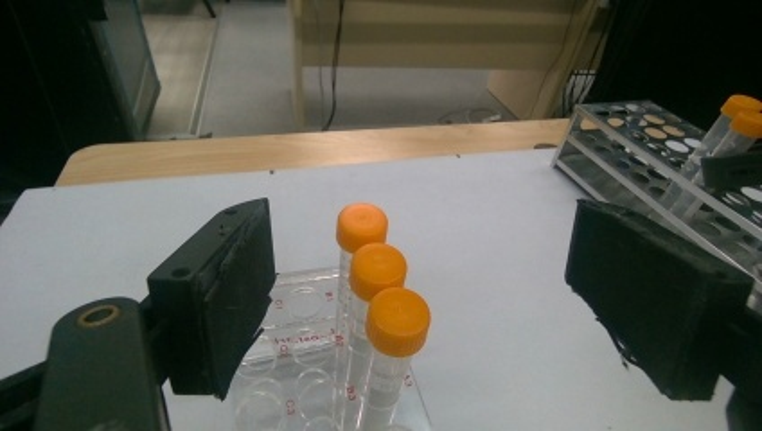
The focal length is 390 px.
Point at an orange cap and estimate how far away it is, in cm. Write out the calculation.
Location: (398, 320)
Edge pixels: (389, 353), (405, 289)
Apparent span = sqrt((405 - 389)^2 + (353 - 289)^2) = 66 px
Actual span ≈ 2.1 cm
Depth = focal length * actual span / apparent span = 390 * 2.1 / 66 = 12.4 cm
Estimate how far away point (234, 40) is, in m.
2.593
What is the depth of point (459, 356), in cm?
25.0
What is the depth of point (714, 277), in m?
0.065
